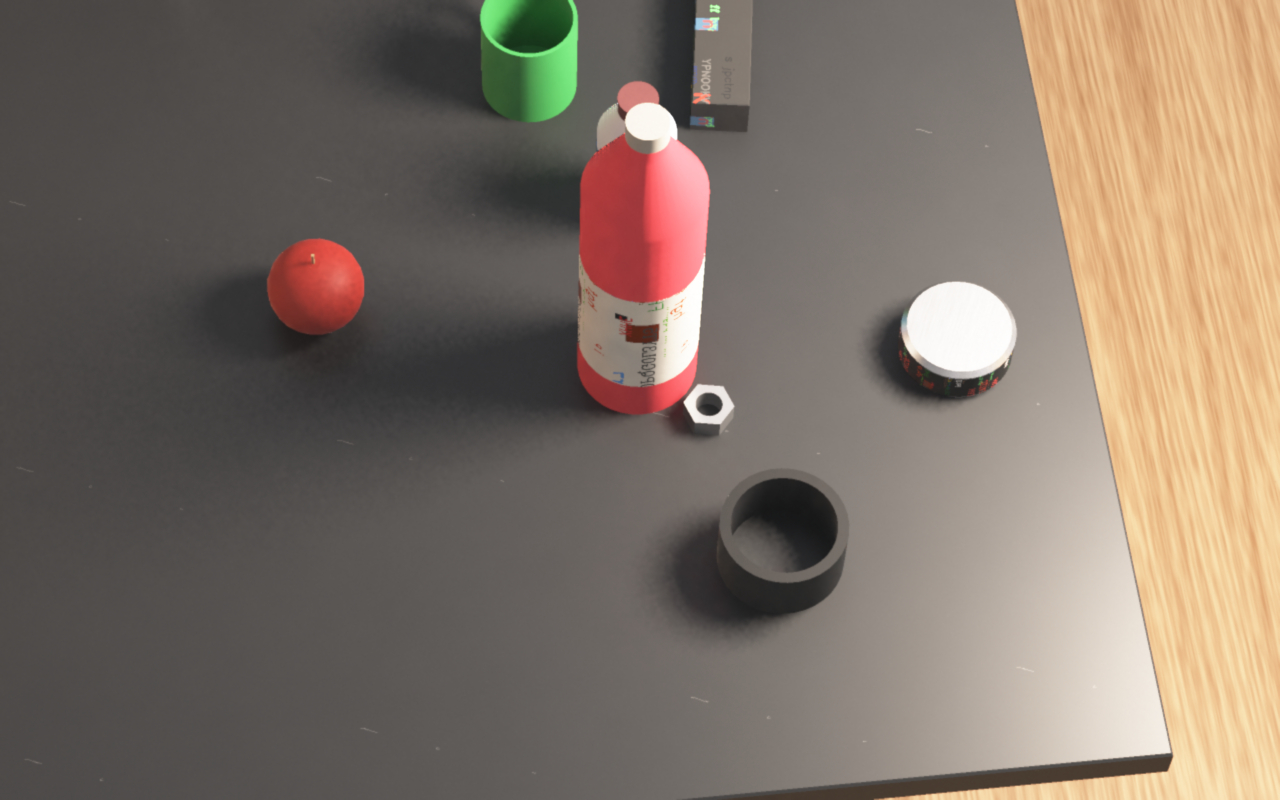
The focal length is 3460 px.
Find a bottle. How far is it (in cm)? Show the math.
Pixel: (641, 266)
Edges: (579, 257), (703, 259)
Span in pixels = √((703 - 579)² + (259 - 257)²) = 124 px
Actual span ≈ 8.6 cm
Distance from the camera = focal length × actual span / span in pixels = 3460 × 8.6 / 124 = 240.0 cm
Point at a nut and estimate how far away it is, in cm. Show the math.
Pixel: (711, 398)
Edges: (683, 407), (733, 412)
Span in pixels = √((733 - 683)² + (412 - 407)²) = 50 px
Actual span ≈ 3.6 cm
Distance from the camera = focal length × actual span / span in pixels = 3460 × 3.6 / 50 = 249.1 cm
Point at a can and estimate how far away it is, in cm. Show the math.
Pixel: (956, 338)
Edges: (900, 327), (1013, 350)
Span in pixels = √((1013 - 900)² + (350 - 327)²) = 115 px
Actual span ≈ 8.4 cm
Distance from the camera = focal length × actual span / span in pixels = 3460 × 8.4 / 115 = 252.7 cm
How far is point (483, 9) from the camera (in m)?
2.618
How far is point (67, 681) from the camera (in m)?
2.420
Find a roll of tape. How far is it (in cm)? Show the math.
Pixel: (791, 498)
Edges: (774, 612), (790, 469)
Span in pixels = √((790 - 774)² + (612 - 469)²) = 144 px
Actual span ≈ 10.2 cm
Distance from the camera = focal length × actual span / span in pixels = 3460 × 10.2 / 144 = 245.1 cm
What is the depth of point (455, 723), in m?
2.412
